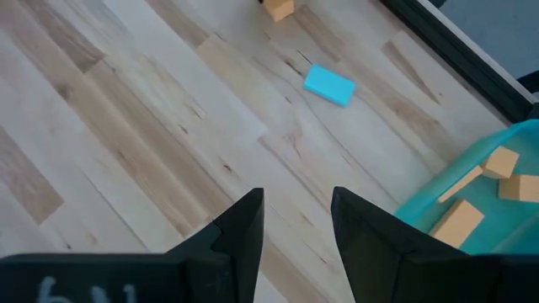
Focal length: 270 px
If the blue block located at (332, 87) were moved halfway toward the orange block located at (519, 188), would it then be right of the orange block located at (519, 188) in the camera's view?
No.
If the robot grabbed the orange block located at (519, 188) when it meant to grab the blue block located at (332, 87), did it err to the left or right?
Right.
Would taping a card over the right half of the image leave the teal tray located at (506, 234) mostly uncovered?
No.
